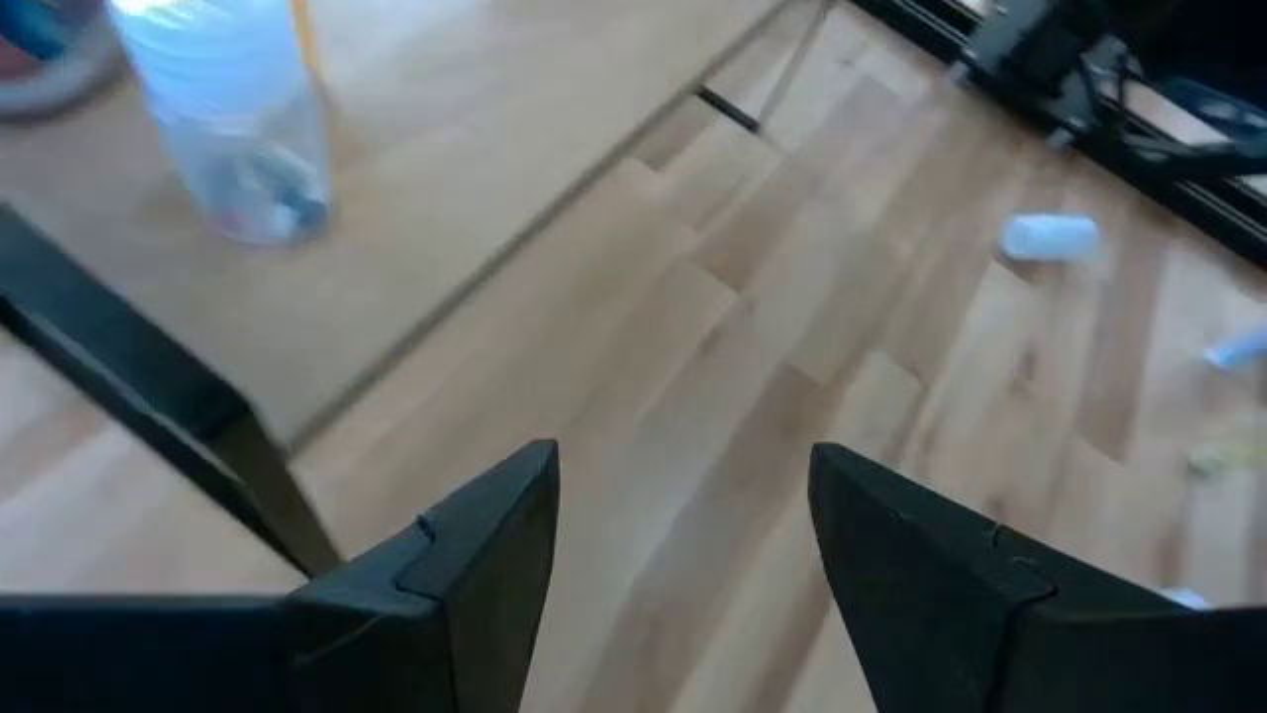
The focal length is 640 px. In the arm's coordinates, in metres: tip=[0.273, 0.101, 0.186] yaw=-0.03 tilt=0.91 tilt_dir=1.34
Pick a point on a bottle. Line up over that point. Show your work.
Bottle: pixel (212, 48)
Going straight down, the gripper lands at: (546, 637)
Error right in the picture ≈ -0.098 m
Error up in the picture ≈ 0.076 m
Picture right, in the arm's axes = (cos(yaw), sin(yaw)) = (cos(-0.03), sin(-0.03)) = (1.000, -0.030)
Picture up, in the arm's axes = (-sin(yaw), cos(yaw)) = (0.030, 1.000)
Move = error right * picture right + error up * picture up = -0.098 * (1.000, -0.030) + 0.076 * (0.030, 1.000) = (-0.096, 0.079) m
New position = tip + move = (0.273, 0.101) + (-0.096, 0.079) = (0.177, 0.180) m
Distance to move = sqrt((-0.096)^2 + 0.079^2) = 0.124 m
Lined up to begin with (within 0.02 m)? 0.124 >= 0.02, so no
